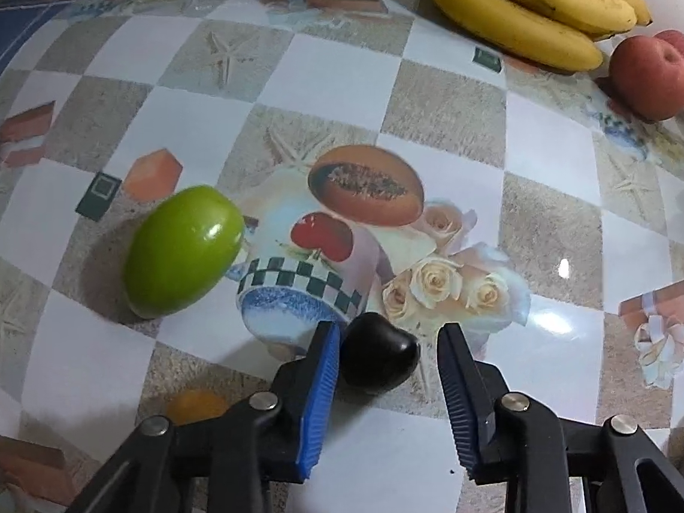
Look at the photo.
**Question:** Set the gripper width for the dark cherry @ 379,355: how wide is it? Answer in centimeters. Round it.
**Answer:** around 3 cm

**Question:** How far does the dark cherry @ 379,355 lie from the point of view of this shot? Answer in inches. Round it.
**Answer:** around 5 in

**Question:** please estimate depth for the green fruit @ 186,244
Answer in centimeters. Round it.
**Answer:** around 11 cm

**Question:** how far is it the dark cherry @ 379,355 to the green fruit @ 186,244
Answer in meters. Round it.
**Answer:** around 0.08 m

